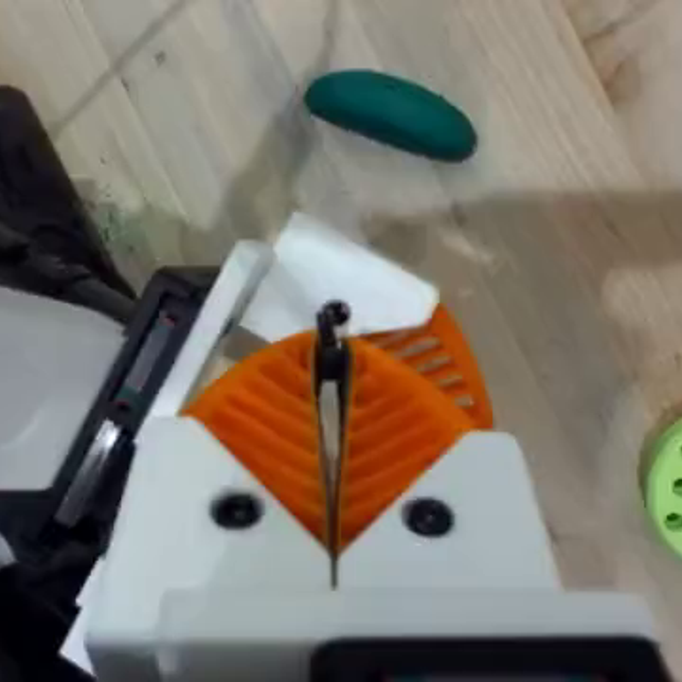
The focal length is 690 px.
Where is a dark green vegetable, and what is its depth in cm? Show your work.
Position in the image: (372, 103)
Edge pixels: (313, 83), (476, 140)
Apparent size = √((476 − 313)² + (140 − 83)²) = 173 px
True size ≈ 8.7 cm
Distance from the camera = focal length × true size ÷ apparent size = 690 × 8.7 ÷ 173 = 34.7 cm
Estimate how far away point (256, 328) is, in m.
0.217
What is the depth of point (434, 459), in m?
0.135
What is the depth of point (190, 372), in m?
0.208
